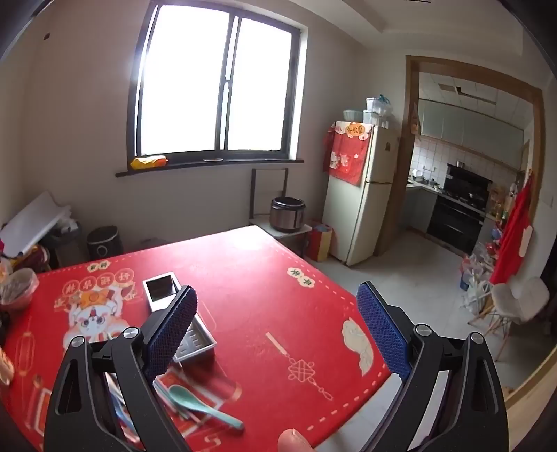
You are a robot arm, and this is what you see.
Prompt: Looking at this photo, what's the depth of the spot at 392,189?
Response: 78.9 in

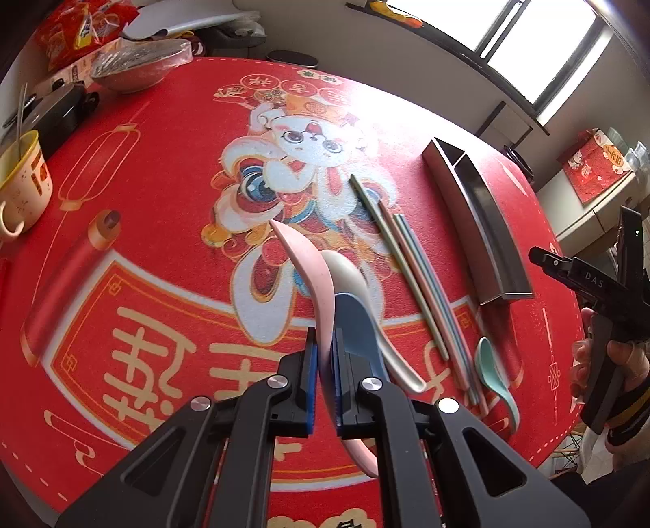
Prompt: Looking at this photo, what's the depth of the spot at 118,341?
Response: 5.3 in

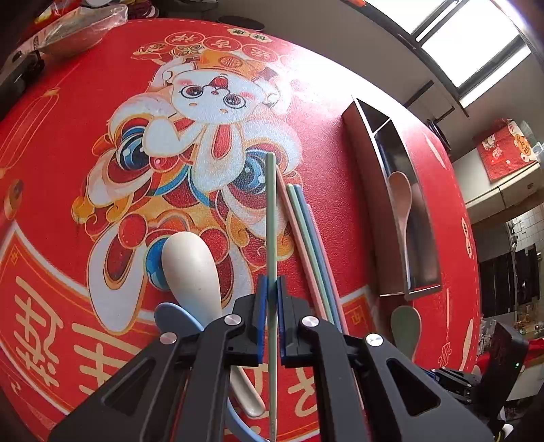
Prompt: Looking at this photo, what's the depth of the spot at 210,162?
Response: 6.9 in

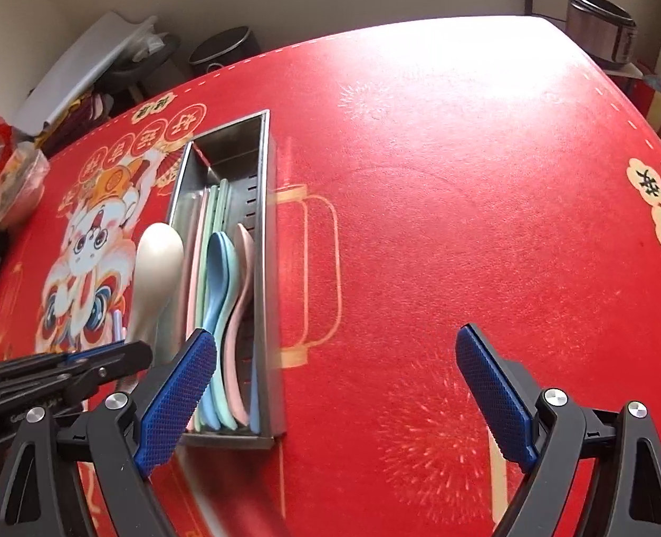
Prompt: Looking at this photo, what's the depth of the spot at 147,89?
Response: 38.3 in

